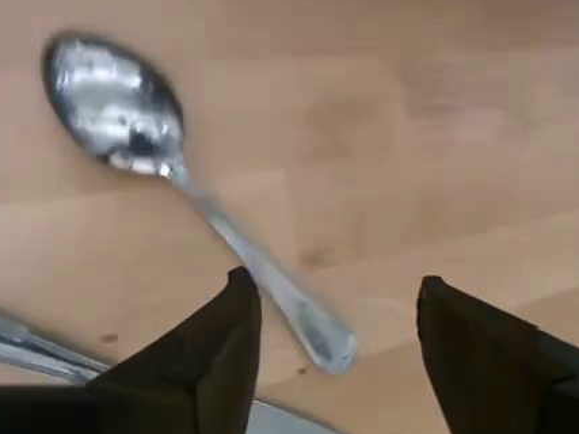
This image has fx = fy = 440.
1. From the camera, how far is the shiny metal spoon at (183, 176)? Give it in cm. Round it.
Roughly 17 cm.
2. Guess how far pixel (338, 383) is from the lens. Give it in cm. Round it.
Roughly 21 cm.
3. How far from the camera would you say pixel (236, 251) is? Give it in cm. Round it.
Roughly 18 cm.
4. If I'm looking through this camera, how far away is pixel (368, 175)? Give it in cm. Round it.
Roughly 21 cm.
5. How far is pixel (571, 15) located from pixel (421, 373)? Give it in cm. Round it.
Roughly 22 cm.
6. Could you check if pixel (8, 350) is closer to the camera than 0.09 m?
No.
